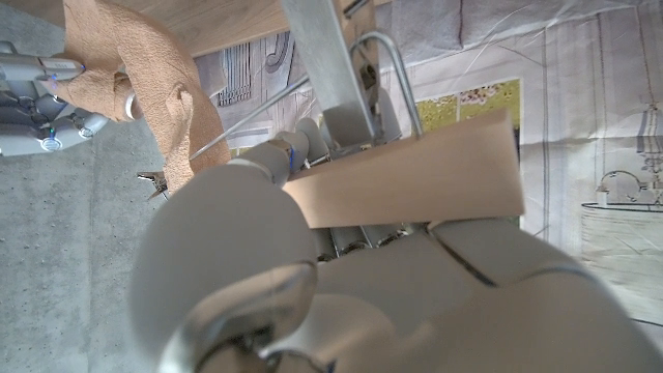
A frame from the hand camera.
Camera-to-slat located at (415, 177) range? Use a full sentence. The photo places the slat located at (415, 177) at a depth of 8.4 cm.
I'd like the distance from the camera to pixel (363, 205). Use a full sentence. Pixel (363, 205) is at a depth of 10.0 cm.
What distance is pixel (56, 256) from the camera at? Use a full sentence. Measured from the camera, pixel (56, 256) is 61.7 cm away.
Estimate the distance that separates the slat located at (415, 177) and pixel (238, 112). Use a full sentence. The distance separating the slat located at (415, 177) and pixel (238, 112) is roughly 66.5 cm.
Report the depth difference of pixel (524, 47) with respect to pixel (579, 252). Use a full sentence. Measured from the camera, pixel (524, 47) sits behind pixel (579, 252) by 5.5 cm.
